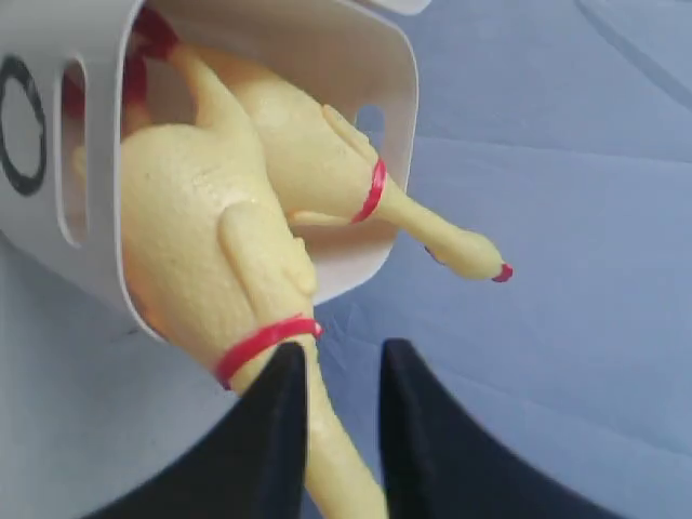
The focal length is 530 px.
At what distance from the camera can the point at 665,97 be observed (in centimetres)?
45.8

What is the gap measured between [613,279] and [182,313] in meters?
0.408

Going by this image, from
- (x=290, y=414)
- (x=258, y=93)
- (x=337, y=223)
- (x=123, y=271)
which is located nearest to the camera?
(x=290, y=414)

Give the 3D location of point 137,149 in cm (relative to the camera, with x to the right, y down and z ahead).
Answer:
(-8.8, -3.7, 22.9)

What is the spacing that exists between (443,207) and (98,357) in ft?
1.206

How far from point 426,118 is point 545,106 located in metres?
0.128

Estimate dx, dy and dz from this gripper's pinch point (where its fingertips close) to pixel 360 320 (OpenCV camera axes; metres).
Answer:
(0.020, 0.071, 0.535)

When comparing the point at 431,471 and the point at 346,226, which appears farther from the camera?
the point at 346,226

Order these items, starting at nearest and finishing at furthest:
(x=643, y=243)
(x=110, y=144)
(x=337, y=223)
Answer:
(x=110, y=144)
(x=337, y=223)
(x=643, y=243)

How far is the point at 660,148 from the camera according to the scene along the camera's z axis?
46.2 cm

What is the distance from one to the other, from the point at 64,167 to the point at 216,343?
10.9cm

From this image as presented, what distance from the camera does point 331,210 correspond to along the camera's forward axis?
35.6 centimetres

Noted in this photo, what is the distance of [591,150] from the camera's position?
494 millimetres

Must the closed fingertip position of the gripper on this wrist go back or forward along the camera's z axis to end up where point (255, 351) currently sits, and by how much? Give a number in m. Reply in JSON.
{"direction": "forward", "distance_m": 0.099}

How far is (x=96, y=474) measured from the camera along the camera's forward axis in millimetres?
402

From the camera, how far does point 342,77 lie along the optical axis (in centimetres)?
41.3

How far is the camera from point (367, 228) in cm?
42.5

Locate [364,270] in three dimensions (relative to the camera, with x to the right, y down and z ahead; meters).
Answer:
(0.015, 0.025, 0.394)

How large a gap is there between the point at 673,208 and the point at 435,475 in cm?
47.8

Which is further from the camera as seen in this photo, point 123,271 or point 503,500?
point 123,271

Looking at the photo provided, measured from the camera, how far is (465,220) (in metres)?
0.571

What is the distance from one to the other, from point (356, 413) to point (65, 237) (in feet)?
1.626

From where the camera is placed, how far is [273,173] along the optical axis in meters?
0.313

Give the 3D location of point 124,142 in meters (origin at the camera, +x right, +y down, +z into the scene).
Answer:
(-0.095, -0.041, 0.233)

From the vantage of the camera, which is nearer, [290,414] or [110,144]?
[290,414]

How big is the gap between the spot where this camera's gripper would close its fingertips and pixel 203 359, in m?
0.130

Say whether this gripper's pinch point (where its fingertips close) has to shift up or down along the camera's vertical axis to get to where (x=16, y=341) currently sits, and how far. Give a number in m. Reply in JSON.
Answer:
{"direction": "down", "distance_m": 0.033}
